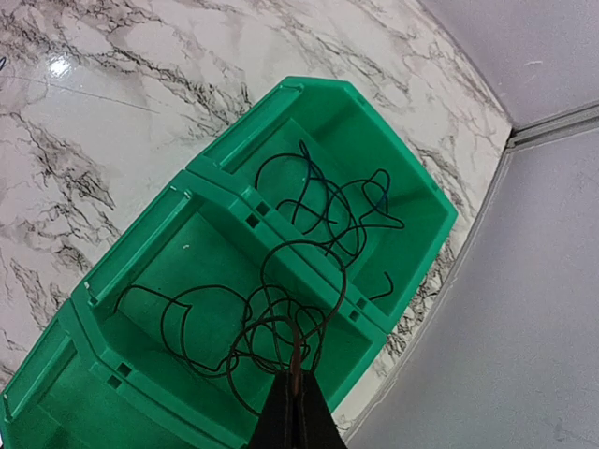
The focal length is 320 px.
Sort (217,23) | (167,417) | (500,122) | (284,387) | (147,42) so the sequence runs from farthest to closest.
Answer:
(500,122), (217,23), (147,42), (167,417), (284,387)

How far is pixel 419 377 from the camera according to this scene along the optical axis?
31.7 cm

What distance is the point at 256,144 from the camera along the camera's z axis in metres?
0.246

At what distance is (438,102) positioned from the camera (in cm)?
36.5

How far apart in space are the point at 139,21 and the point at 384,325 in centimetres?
33.4

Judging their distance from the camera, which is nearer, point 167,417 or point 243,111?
point 167,417

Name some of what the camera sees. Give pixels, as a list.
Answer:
- black cable (271, 329)

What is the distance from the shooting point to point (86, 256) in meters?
0.212

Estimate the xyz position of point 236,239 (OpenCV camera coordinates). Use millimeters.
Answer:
(-39, 13, 227)

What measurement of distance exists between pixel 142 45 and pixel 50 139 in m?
0.117

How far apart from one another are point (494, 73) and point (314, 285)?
488mm

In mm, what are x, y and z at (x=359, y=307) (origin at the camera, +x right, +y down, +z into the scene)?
(44, 55, 200)

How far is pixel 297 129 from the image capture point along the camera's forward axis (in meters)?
0.280

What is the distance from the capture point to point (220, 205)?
17.9 cm

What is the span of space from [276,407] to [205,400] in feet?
0.473

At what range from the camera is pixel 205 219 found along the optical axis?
0.243 m

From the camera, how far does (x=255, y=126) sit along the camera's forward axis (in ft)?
0.744

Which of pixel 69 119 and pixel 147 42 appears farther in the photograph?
pixel 147 42
